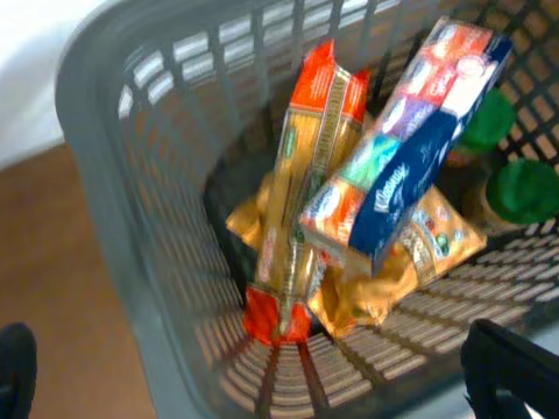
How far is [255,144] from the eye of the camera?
1.495ft

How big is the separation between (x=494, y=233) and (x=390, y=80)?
21.0cm

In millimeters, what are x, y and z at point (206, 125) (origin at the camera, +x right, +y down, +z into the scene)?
(-73, -84, 375)

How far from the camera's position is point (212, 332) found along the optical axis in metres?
0.258

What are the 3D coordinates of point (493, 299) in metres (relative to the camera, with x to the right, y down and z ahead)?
(0.155, 0.066, 0.275)

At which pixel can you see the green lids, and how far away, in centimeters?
(524, 191), 37.5 centimeters

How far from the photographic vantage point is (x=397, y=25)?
0.370 meters

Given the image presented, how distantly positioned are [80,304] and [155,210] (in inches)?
11.06

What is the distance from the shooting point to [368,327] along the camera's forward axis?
36.0 cm

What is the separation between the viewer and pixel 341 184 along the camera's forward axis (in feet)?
1.081

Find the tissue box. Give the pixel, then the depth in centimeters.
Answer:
(401, 151), 32.8 centimeters

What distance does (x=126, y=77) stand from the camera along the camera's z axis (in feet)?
0.879

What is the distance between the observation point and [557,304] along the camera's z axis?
212 millimetres

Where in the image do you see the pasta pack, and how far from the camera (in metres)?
(301, 199), 0.370 metres

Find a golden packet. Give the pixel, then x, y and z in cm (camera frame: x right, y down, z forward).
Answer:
(425, 251), at (13.7, 4.0, 35.7)

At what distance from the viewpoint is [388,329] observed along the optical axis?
325mm

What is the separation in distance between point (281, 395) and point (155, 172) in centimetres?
19.1

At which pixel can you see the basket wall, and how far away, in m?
(157, 233), 0.249 m

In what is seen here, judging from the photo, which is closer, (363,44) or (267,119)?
(363,44)

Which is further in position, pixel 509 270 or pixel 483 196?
pixel 483 196

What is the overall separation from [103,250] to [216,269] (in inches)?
6.32

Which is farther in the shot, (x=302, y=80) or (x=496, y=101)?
(x=496, y=101)
